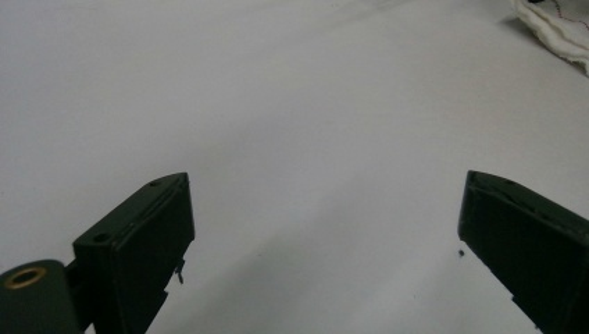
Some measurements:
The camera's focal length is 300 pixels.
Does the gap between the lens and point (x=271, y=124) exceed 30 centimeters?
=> no
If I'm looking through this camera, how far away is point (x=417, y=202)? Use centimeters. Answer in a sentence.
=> Point (x=417, y=202) lies at roughly 16.7 centimeters from the camera.
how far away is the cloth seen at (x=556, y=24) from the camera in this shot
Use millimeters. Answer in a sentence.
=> The cloth seen at (x=556, y=24) has a depth from the camera of 280 millimeters.
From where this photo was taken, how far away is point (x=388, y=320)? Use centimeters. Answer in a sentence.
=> The camera sees point (x=388, y=320) at a depth of 13.0 centimeters.
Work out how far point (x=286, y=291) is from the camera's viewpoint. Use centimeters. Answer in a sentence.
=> Point (x=286, y=291) has a depth from the camera of 13.4 centimeters.
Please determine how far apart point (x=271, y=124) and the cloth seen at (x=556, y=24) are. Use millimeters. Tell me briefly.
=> Straight-line distance, point (x=271, y=124) to the cloth seen at (x=556, y=24): 293 millimeters.
